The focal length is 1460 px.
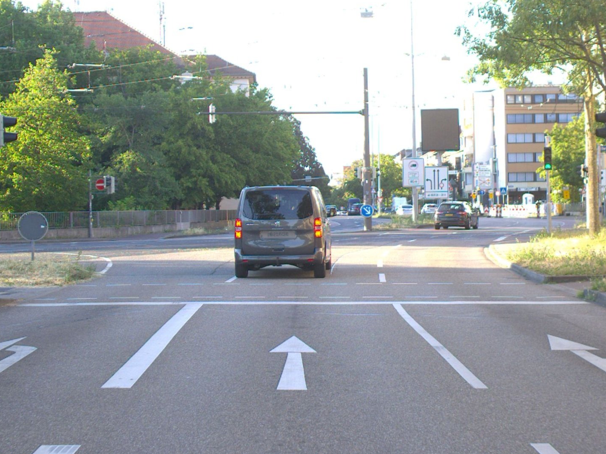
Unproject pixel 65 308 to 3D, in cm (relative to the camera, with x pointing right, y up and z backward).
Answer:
(-354, -121, -2173)

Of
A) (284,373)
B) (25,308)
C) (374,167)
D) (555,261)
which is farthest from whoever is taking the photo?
(374,167)

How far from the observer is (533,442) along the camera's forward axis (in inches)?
372

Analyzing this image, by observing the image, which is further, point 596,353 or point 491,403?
point 596,353

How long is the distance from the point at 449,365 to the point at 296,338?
10.4 feet

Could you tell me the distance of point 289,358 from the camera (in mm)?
14692

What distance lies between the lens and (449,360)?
1448 cm

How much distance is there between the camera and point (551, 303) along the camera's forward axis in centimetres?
2265

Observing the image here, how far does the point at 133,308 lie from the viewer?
21443 millimetres

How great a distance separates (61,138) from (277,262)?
45613 millimetres

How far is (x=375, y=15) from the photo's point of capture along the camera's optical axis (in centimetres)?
4636

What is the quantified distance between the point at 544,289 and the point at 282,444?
58.5ft

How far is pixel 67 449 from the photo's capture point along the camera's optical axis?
9.26 meters

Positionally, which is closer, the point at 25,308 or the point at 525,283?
the point at 25,308

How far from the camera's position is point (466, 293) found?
25.4 metres

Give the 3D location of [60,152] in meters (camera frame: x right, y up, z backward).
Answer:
(-12.20, 3.73, -73.50)

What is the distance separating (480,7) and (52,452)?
21220 millimetres

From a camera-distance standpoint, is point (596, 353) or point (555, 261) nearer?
point (596, 353)

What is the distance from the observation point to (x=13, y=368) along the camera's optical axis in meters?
13.8

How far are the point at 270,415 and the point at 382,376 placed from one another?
2.62 metres

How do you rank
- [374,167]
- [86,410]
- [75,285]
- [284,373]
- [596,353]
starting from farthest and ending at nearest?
[374,167] > [75,285] > [596,353] > [284,373] > [86,410]

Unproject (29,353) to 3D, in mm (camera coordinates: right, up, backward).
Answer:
(-2841, -1303, -15178)

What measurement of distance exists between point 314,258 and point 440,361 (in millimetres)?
14409
